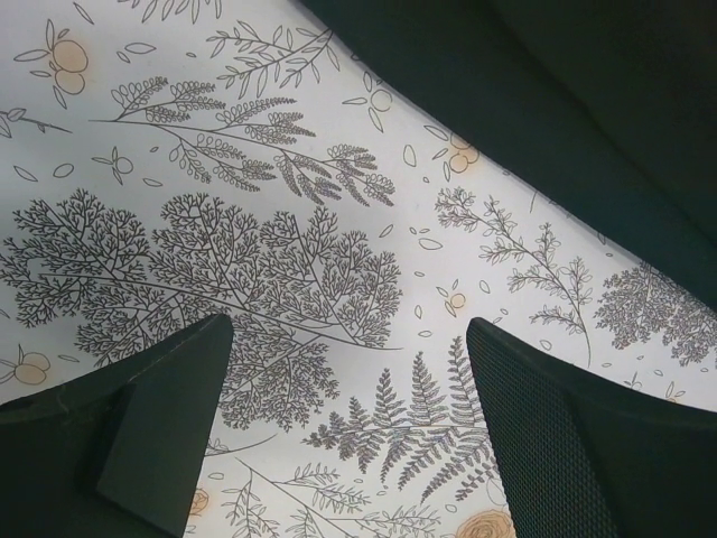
Point 194,200 vs point 159,476: is the first one farther from the camera? Write 1 for yes and 0 for no.
1
Kindly provide the distance between point 198,136 and point 103,216. Round it.
~5 cm
Tell me the distance from the camera to point 301,368. Round it.
~20 cm
